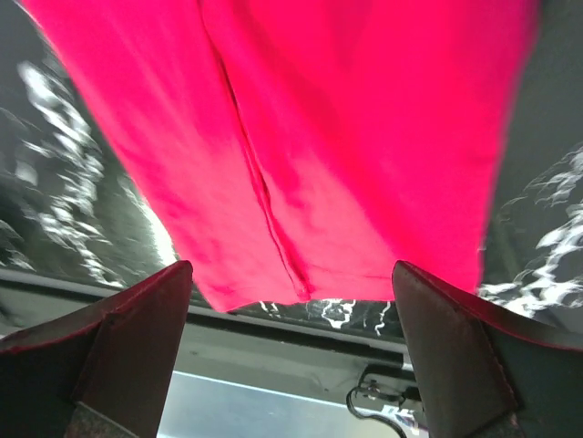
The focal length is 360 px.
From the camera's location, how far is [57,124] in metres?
0.214

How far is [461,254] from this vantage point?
0.219 metres

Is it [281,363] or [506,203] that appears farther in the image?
[281,363]

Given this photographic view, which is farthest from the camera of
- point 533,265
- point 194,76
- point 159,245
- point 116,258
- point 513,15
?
point 116,258

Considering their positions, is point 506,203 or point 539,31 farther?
point 506,203

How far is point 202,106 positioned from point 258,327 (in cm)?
23.2

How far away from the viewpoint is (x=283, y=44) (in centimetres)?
15.5

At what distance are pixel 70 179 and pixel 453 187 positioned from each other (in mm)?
247

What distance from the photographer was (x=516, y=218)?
0.669 feet

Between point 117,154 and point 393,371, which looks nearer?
point 117,154

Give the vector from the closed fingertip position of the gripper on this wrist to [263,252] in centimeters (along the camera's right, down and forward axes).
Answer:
(-2.0, 0.1, 9.7)

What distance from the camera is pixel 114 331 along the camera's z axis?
0.280 ft

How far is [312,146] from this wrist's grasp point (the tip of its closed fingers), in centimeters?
7.1

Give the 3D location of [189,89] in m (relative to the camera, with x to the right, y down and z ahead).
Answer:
(-0.053, -0.066, 0.177)

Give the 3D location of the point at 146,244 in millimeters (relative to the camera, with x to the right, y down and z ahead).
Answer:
(-117, 17, 280)

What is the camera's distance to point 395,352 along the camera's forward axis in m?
0.338

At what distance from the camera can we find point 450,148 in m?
0.175

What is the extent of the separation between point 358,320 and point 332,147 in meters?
0.173

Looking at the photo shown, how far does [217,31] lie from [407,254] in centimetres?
16.3

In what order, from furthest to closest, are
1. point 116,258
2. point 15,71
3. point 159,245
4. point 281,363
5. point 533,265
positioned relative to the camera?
1. point 281,363
2. point 116,258
3. point 159,245
4. point 533,265
5. point 15,71

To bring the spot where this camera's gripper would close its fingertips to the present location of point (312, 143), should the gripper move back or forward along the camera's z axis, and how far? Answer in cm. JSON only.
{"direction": "forward", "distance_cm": 3.6}

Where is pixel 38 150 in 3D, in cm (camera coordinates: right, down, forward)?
(-16.8, -4.8, 23.1)

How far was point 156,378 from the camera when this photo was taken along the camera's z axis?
111 millimetres

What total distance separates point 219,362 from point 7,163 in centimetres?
27.7

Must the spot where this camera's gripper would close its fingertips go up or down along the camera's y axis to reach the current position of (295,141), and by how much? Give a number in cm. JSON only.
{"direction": "up", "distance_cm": 6.2}

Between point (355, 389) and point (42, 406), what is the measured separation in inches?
14.02

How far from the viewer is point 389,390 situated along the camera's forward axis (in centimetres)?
35.7
